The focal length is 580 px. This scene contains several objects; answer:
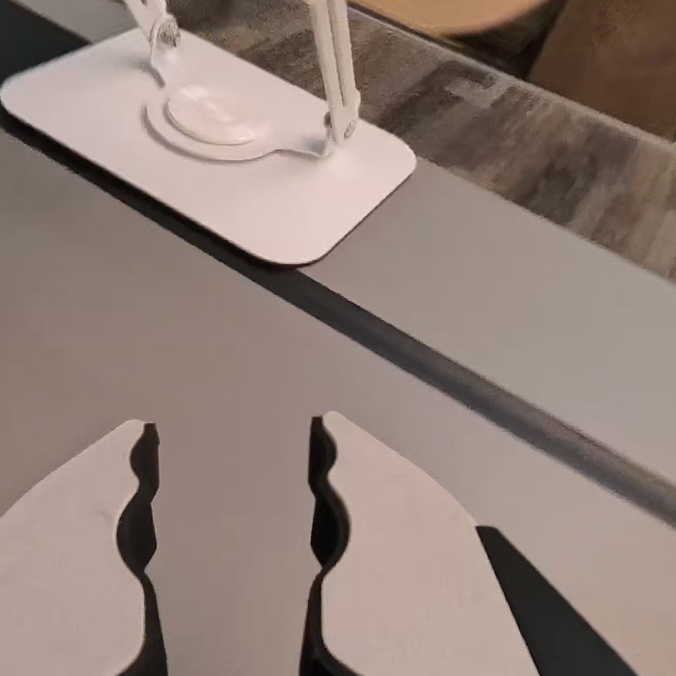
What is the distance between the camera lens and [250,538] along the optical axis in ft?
0.66

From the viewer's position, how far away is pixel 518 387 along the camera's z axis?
299 millimetres

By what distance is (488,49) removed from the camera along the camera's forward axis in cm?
265.0

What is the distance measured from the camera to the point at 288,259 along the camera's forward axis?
1.028 feet
